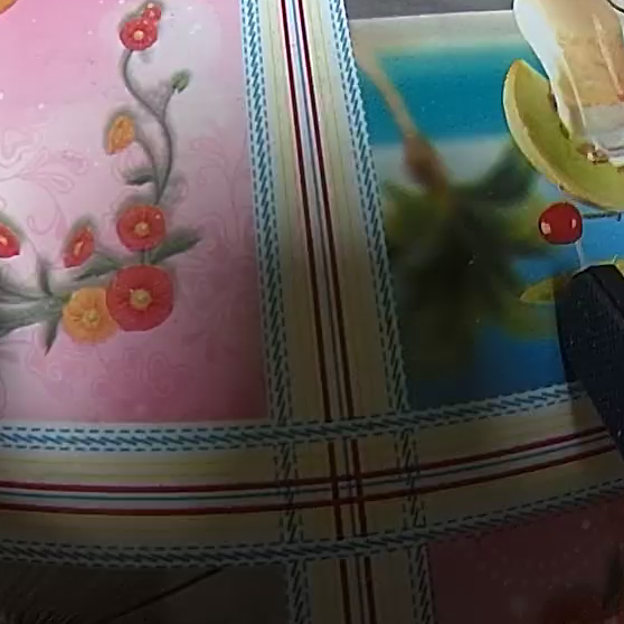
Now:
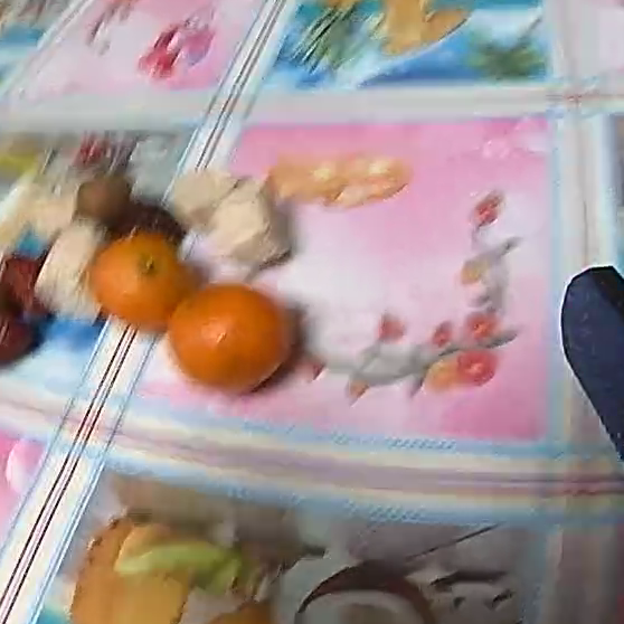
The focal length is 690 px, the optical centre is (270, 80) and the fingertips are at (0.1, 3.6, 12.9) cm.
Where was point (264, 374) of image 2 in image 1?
out of view
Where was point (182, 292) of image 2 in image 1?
out of view
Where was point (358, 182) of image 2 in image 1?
out of view
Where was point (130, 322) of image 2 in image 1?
out of view
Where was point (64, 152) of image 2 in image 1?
out of view
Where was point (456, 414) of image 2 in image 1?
[119, 382]
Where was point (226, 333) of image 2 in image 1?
out of view
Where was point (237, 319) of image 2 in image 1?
out of view
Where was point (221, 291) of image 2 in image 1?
out of view
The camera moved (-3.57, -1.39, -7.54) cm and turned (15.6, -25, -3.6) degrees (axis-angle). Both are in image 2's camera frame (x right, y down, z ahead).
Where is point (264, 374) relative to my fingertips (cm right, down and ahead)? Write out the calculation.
In image 1: out of view, so can't triangulate
Estimated depth ≈ 17.4 cm
Right of the camera ≈ -0.1 cm
Down from the camera ≈ 7.9 cm
From the fingertips = (right, down, depth) - fingertips = (-0.1, 7.9, 17.4) - (0.1, 3.6, 12.9) = (-0.2, 4.3, 4.5) cm
Between the fingers? no
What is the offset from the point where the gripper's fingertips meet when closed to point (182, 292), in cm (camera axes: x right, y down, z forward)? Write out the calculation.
In image 1: out of view, so can't triangulate
Estimated depth ≈ 20.1 cm
Right of the camera ≈ -2.6 cm
Down from the camera ≈ 6.4 cm
From the fingertips = (right, down, depth) - fingertips = (-2.6, 6.4, 20.1) - (0.1, 3.6, 12.9) = (-2.7, 2.8, 7.2) cm
Between the fingers? no
